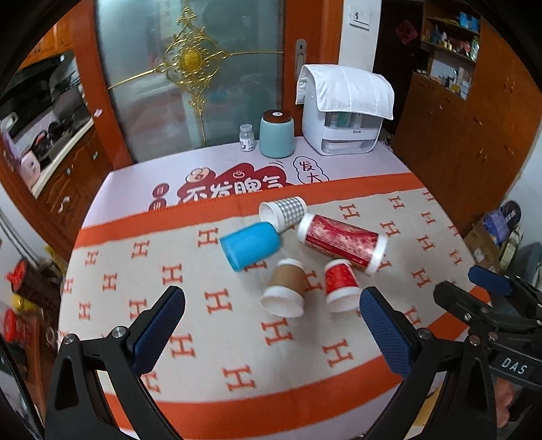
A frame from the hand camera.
Input: Point to a tall red cup, then give the depth in centimetres. Not visible? Then just say "absent".
Output: x=342, y=242, 37.6cm
Input: How far away from the viewer does the table @ x=102, y=271 sit? Not visible? Then just say "absent".
Output: 39.4cm
Input: What is the distance between the camera and the surface at x=372, y=84?
Output: 48.1cm
Input: The small red cup vs the surface at x=175, y=148: is the first one nearer the camera? Not visible? Then just say "absent".
Output: yes
Input: what is distance of the surface at x=204, y=165 to the camera
Output: 63.9cm
